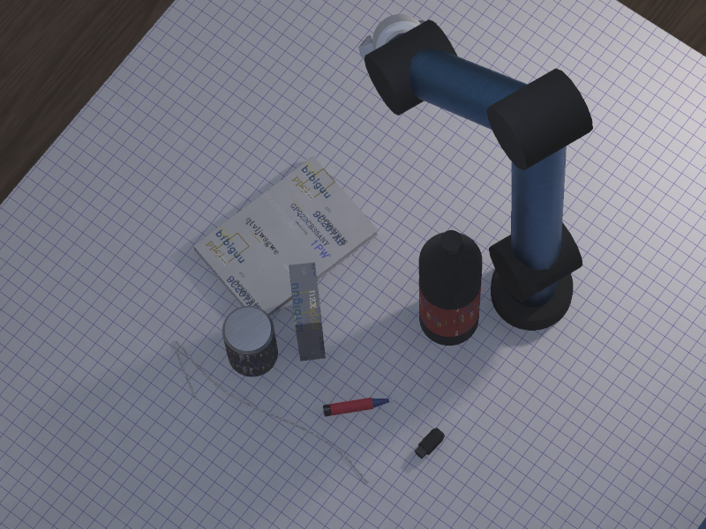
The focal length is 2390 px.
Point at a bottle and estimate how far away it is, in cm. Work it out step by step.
Position in the image: (449, 287)
Edges: (419, 287), (480, 287)
Size in pixels = 480 - 419 = 61 px
True size ≈ 8.5 cm
Distance from the camera = focal length * true size / size in pixels = 2390 * 8.5 / 61 = 333.0 cm
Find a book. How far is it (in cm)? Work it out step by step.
Position in the image: (285, 237)
Edges: (225, 286), (346, 194)
Size in pixels = sqrt((346 - 225)^2 + (286 - 194)^2) = 152 px
True size ≈ 22.9 cm
Distance from the camera = focal length * true size / size in pixels = 2390 * 22.9 / 152 = 360.1 cm
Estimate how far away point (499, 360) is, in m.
3.489
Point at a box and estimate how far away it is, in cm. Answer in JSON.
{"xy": [307, 311], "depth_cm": 335.5}
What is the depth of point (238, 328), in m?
3.401
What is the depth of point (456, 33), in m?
3.680
